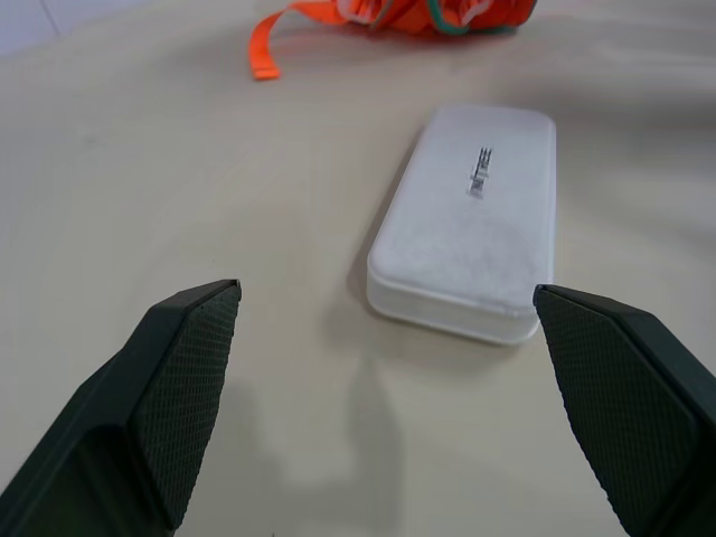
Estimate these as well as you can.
What's nearer the camera in this picture, the white box at (470, 218) or the spot at pixel (640, 377)?
1. the white box at (470, 218)
2. the spot at pixel (640, 377)

2.

What is the direct line distance between the white box at (470, 218) and the spot at pixel (416, 375)?
1. 3.8 centimeters
2. 2.1 centimeters
3. 6.9 centimeters
4. 12.5 centimeters

3.

Tell me the distance between the camera and the spot at pixel (511, 194).
1. 19.6 centimeters
2. 34.6 centimeters
3. 11.1 centimeters

1.

quick q: the spot at pixel (224, 314) under 20 centimeters from the cam?
1. No
2. Yes

2.

